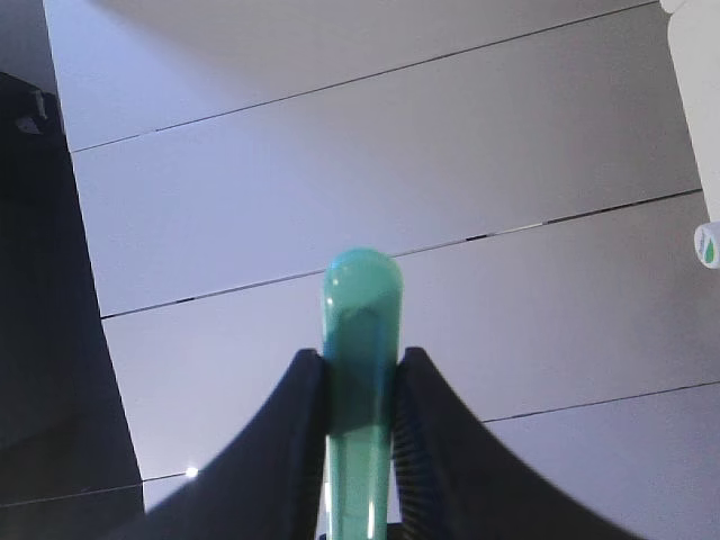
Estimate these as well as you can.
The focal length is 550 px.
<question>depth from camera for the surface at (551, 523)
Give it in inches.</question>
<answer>Approximately 2.4 inches</answer>
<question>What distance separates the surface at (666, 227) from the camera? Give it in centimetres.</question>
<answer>Approximately 107.6 centimetres</answer>
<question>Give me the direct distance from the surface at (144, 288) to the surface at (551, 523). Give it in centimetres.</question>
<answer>Approximately 130.7 centimetres</answer>
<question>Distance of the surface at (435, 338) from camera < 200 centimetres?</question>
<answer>Yes</answer>
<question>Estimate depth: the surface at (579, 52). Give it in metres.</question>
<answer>Approximately 1.095 metres</answer>
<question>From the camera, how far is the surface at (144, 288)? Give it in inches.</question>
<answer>Approximately 49.6 inches</answer>
